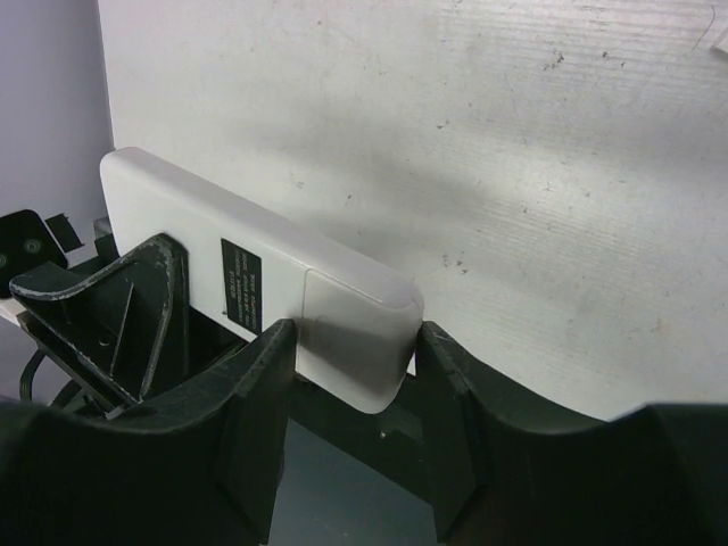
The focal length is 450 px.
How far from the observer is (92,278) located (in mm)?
188

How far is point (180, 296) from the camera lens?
171 mm

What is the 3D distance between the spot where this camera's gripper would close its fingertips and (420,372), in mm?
28

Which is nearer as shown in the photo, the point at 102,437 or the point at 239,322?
the point at 102,437

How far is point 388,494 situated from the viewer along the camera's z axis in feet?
1.57

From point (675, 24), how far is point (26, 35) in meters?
0.59

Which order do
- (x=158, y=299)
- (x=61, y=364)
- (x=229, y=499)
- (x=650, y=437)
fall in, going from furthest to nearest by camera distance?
(x=61, y=364) → (x=158, y=299) → (x=229, y=499) → (x=650, y=437)

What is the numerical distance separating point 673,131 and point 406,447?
34.0cm

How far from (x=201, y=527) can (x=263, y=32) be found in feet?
1.27

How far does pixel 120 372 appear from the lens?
0.20m

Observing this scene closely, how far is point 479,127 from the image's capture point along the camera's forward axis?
302 mm

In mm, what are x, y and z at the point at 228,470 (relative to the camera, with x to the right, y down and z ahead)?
(-23, 34, 75)

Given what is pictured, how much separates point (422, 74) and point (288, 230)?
0.22m

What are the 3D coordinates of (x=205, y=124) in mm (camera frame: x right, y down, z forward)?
(-155, -146, 442)

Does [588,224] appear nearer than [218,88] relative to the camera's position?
Yes

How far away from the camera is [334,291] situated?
129mm

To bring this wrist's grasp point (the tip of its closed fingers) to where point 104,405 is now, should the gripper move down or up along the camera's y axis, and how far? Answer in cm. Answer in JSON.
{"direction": "down", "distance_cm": 4.5}

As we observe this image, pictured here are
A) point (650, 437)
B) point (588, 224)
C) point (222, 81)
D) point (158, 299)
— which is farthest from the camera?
point (222, 81)

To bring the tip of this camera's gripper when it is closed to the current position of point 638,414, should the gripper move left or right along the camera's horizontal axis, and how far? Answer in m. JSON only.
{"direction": "right", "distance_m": 0.026}

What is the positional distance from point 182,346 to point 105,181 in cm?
7.2

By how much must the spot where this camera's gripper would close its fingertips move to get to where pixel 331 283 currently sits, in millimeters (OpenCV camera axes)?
(-6, -15, -21)

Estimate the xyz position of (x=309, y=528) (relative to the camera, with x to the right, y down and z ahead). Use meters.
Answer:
(-0.068, 0.338, 0.585)

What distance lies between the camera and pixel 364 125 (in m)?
0.35

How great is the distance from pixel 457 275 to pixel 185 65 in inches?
12.92

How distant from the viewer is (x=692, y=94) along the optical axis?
0.778ft

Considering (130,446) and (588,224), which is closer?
(130,446)

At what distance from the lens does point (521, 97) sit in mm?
282
